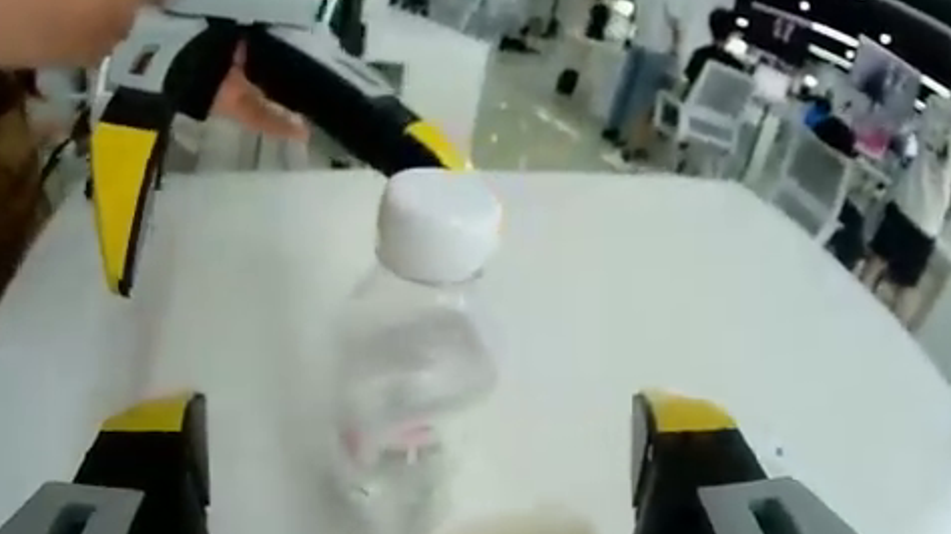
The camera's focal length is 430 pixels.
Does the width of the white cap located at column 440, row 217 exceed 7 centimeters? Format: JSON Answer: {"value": false}
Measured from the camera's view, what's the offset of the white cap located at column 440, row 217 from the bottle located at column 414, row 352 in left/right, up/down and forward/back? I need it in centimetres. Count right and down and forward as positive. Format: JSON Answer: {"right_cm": 0.6, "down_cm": -3.9, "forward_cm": -1.4}
